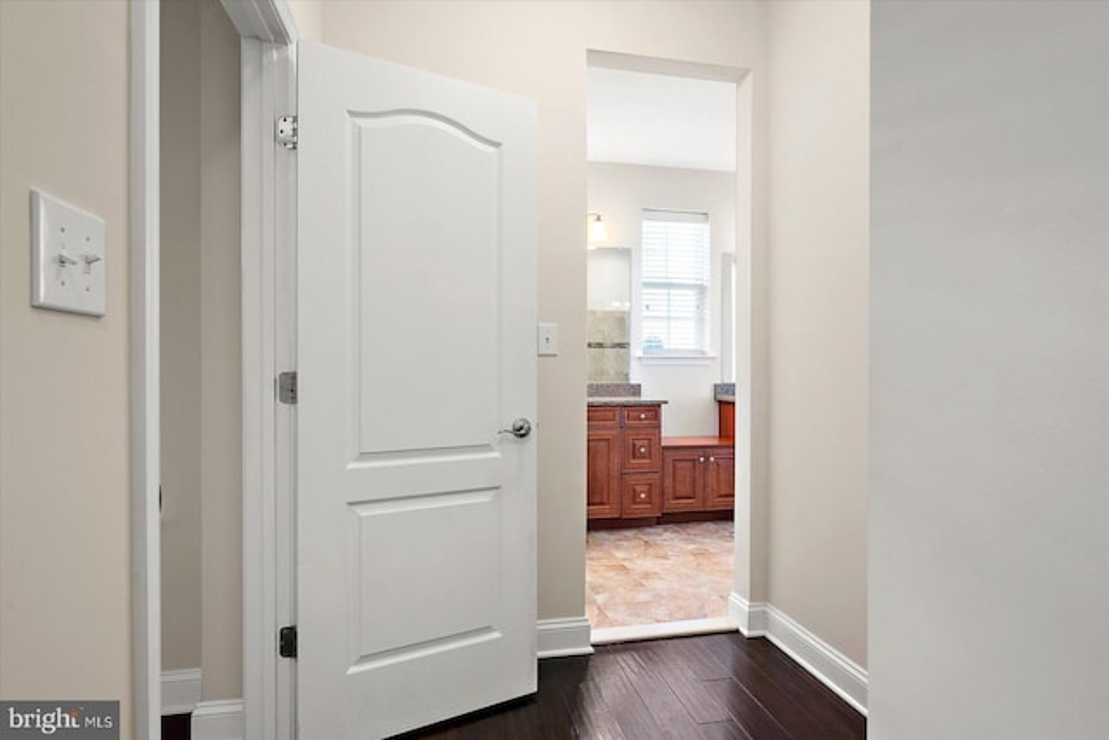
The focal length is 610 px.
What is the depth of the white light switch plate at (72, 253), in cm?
64.6
